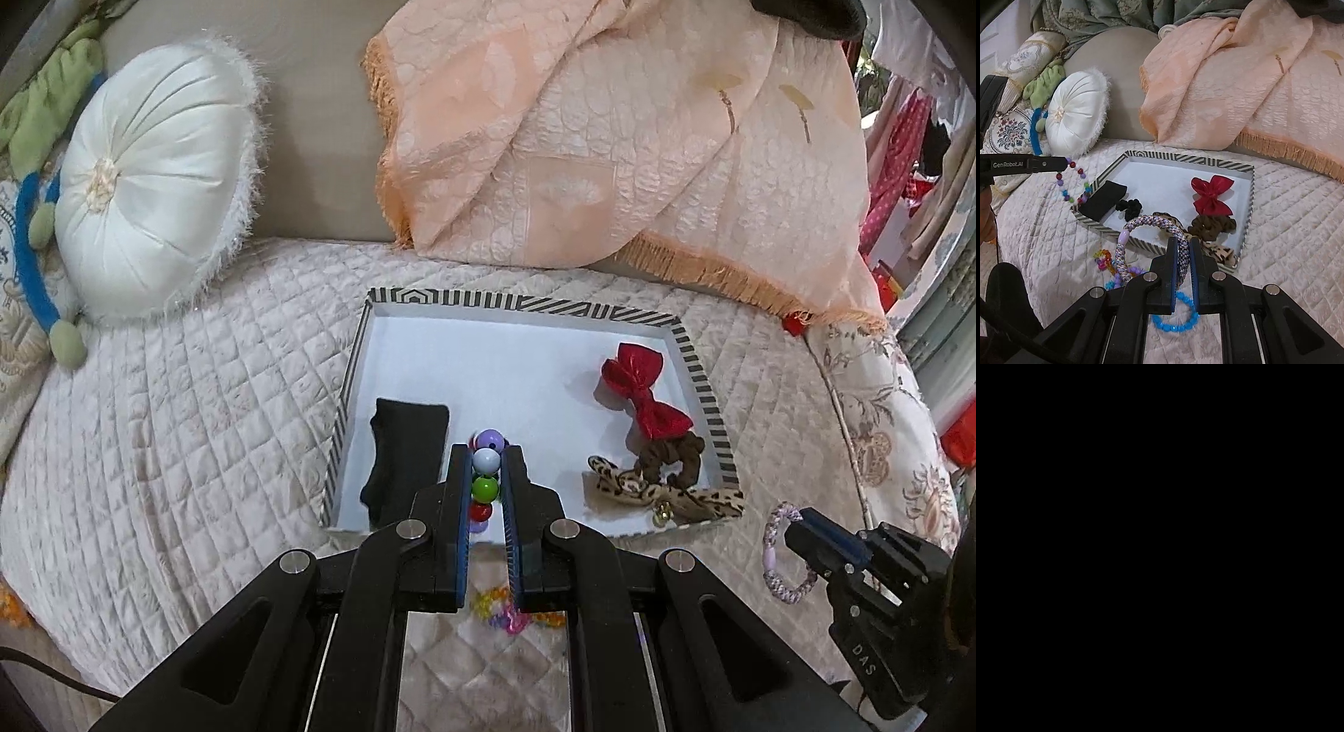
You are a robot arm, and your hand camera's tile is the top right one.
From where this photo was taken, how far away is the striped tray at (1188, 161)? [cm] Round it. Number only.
39
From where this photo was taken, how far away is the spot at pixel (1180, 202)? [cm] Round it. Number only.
32
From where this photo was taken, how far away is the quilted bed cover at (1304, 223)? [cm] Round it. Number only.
23
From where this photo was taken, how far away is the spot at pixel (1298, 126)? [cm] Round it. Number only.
29
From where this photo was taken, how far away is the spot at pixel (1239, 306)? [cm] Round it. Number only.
5
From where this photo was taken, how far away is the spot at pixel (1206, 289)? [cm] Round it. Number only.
6
